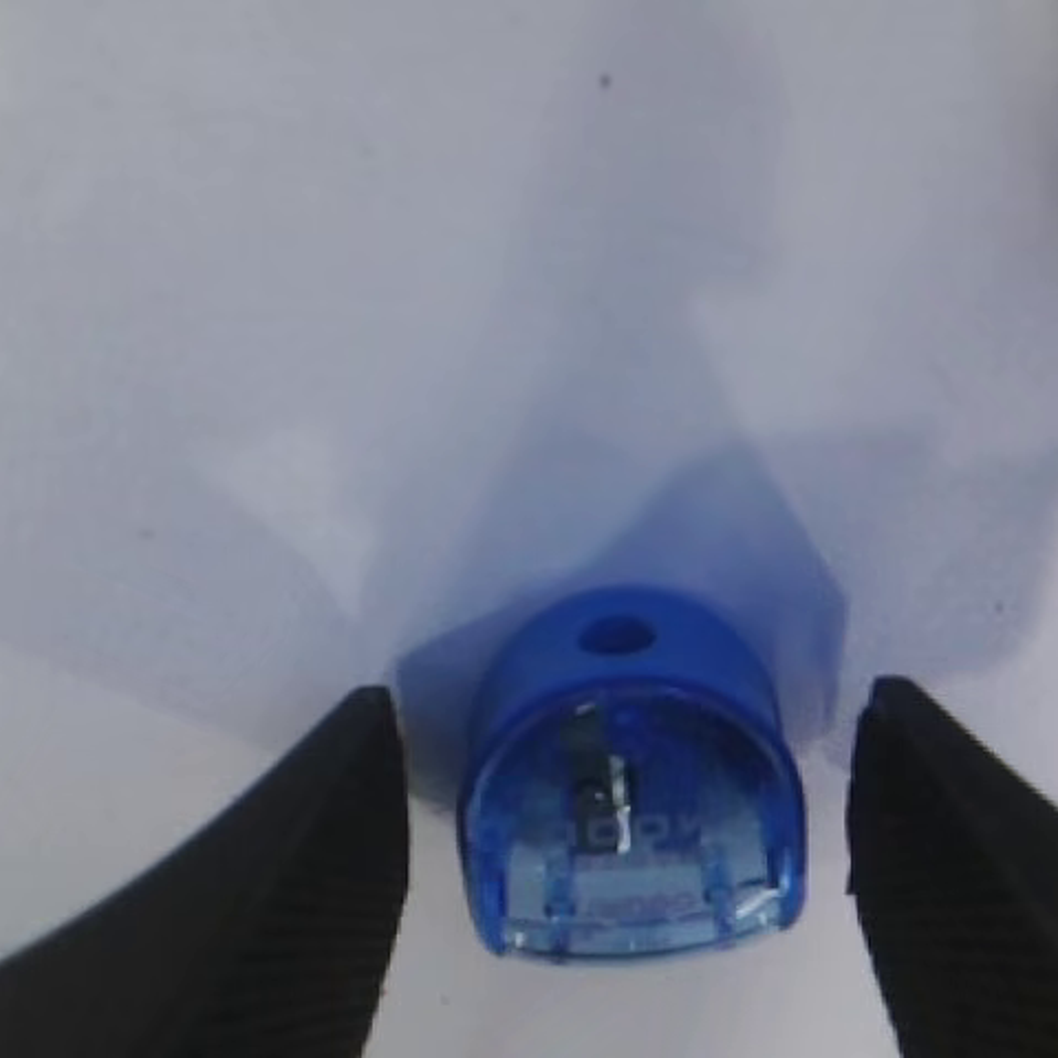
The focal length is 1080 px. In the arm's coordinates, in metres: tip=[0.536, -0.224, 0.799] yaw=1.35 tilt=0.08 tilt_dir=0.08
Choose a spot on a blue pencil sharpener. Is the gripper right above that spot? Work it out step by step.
Blue pencil sharpener: at (631, 783)
Spot straight below the gripper: (623, 713)
Offset right in the image ~ 0.001 m
Offset up in the image ~ 0.002 m
Image right, in the arm's axes = (cos(yaw), sin(yaw)) = (cos(1.35), sin(1.35)) = (0.219, 0.976)
Image up, in the arm's axes = (-sin(yaw), cos(yaw)) = (-0.976, 0.219)
Move = offset right * image right + offset up * image up = 0.001 * (0.219, 0.976) + 0.002 * (-0.976, 0.219) = (-0.002, 0.001) m
Goal = tip + move = (0.536, -0.224) + (-0.002, 0.001) = (0.534, -0.223) m
Length of the move = sqrt((-0.002)**2 + 0.001**2) = 0.002 m
Lined up (within 0.02 m)? 0.002 < 0.02, so yes
